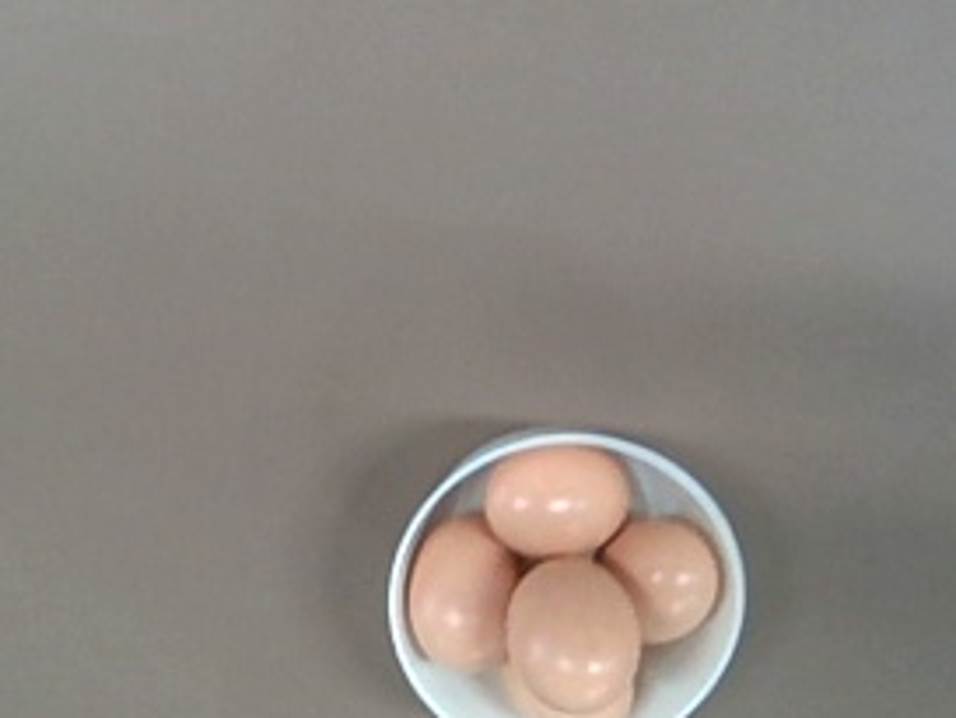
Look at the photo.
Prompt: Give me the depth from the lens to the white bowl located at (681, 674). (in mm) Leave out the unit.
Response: 473

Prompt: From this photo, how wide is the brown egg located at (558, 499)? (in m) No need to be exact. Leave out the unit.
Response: 0.05

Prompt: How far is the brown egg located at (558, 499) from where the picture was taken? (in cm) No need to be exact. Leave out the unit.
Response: 45

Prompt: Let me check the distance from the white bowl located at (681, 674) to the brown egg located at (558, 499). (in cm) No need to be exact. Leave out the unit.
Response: 8

